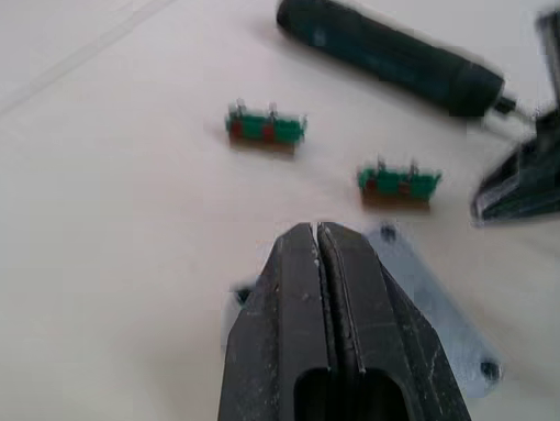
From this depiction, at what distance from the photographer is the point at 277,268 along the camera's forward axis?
0.073 meters

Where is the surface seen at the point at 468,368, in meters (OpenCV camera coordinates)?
(0.079, 0.067, 0.182)

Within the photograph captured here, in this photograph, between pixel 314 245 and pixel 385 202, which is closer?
pixel 314 245

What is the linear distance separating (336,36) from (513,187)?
0.182 m

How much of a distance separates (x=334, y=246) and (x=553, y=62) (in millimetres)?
164

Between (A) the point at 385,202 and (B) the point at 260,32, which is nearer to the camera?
(A) the point at 385,202

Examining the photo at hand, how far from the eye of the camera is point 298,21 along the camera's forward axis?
308 mm

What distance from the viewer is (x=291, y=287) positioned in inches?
2.65

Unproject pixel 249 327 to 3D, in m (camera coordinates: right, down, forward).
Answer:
(-0.004, 0.017, 0.064)

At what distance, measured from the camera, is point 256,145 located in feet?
0.890

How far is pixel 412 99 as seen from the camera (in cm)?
32.4

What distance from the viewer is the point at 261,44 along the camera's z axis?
33.8 cm

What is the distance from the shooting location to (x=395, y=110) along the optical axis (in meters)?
0.314

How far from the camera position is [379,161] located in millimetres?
280

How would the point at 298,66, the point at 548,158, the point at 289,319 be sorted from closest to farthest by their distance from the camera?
1. the point at 289,319
2. the point at 548,158
3. the point at 298,66

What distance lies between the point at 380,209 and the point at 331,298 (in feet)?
0.625

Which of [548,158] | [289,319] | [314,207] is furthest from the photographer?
[314,207]

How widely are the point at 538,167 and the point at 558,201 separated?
0.015m

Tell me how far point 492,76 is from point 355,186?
129 millimetres

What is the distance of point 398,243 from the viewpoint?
0.223 m

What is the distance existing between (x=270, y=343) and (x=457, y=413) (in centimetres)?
2.6

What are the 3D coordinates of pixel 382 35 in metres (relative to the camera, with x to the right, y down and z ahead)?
(0.072, -0.122, 0.299)

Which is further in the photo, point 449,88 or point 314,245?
point 449,88
